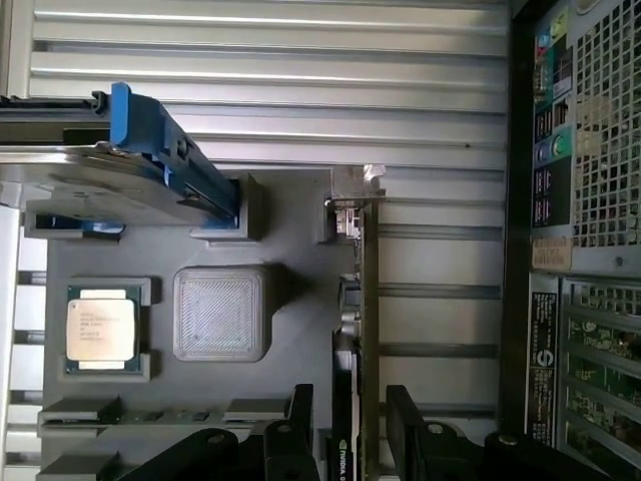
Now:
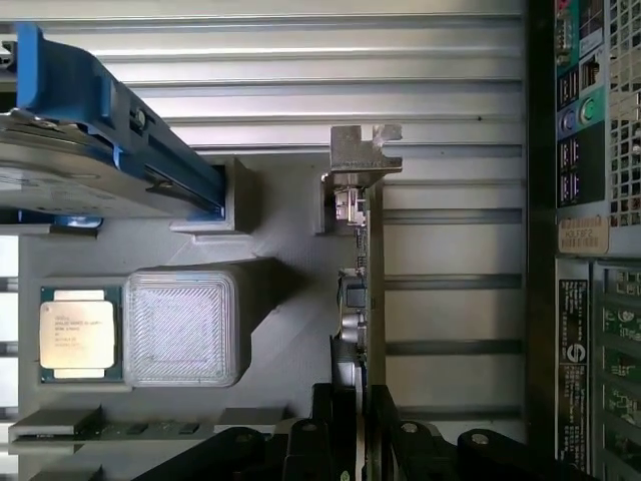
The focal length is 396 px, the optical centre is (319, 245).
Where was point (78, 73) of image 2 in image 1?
[151, 117]
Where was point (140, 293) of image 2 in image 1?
[188, 285]
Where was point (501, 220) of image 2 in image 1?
[482, 237]
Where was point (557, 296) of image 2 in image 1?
[530, 306]
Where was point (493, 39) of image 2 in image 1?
[480, 76]
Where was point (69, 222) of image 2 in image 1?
[94, 228]
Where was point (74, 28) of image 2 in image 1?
[105, 50]
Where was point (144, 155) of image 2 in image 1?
[185, 175]
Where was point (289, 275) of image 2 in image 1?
[292, 279]
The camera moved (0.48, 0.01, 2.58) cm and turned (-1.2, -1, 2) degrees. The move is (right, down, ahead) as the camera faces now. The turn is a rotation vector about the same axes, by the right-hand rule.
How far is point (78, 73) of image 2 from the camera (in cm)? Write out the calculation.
Same point in image 1: (151, 117)
Lens distortion: small
Corrected for the turn = (151, 117) rotated by (1.2, 1, -2) degrees = (153, 115)
Disparity in x = 153 - 78 = 75 px
Pixels from centre = 153 - 319 = -166 px
Depth = (focal length * move right - pixels from centre * move ahead) / disparity = (396 * 0.48 - (-166) * 2.58) / 75 = (190.08 - (-428.28)) / 75 = 618.36 / 75 = 8.2 cm
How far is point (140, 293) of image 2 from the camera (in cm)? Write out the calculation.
Same point in image 1: (188, 285)
Lens distortion: small
Corrected for the turn = (188, 285) rotated by (1.2, 1, -2) degrees = (197, 281)
Disparity in x = 197 - 140 = 57 px
Pixels from centre = 197 - 319 = -122 px
Depth = (focal length * move right - pixels from centre * move ahead) / disparity = (396 * 0.48 - (-122) * 2.58) / 57 = (190.08 - (-314.76)) / 57 = 504.84 / 57 = 8.9 cm
